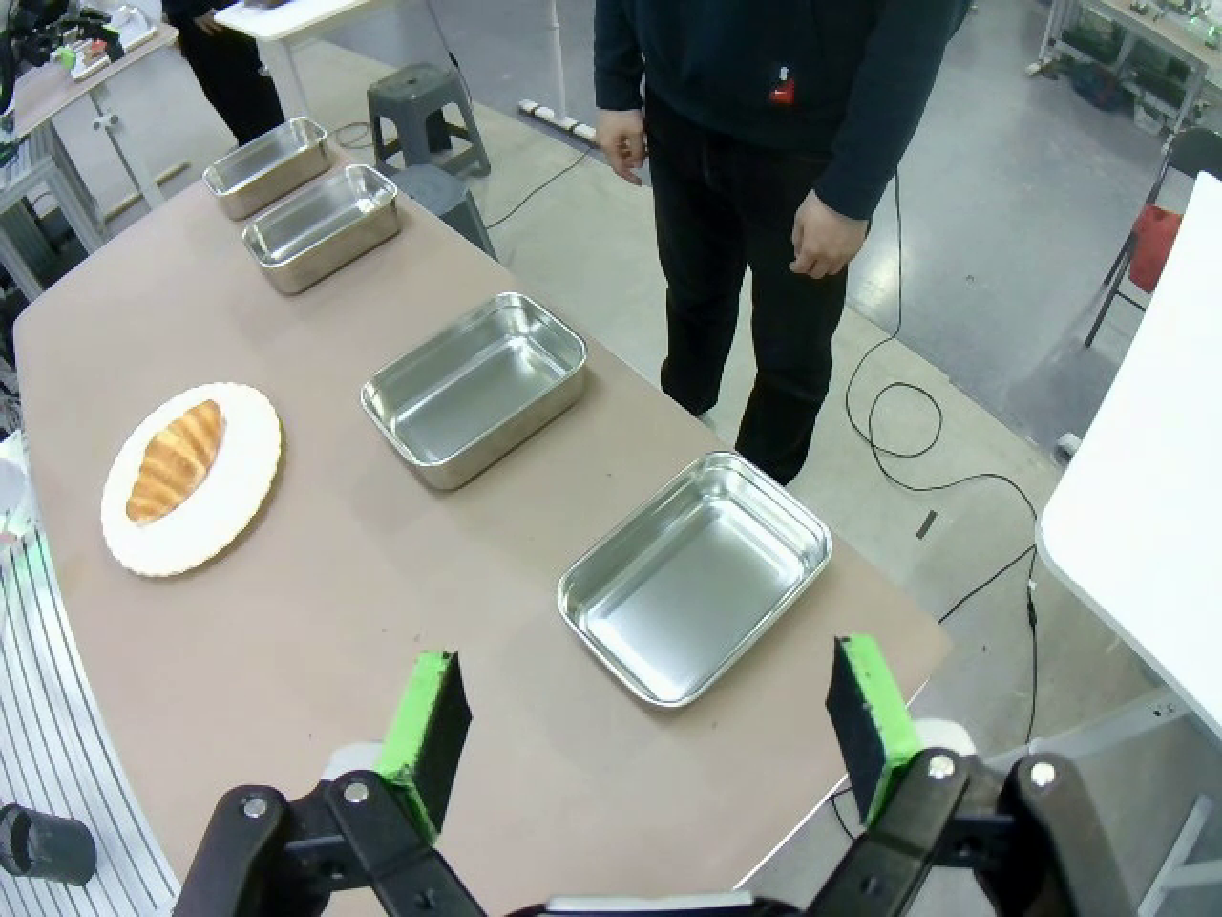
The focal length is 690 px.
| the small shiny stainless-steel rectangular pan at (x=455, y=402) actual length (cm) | 19.1 |
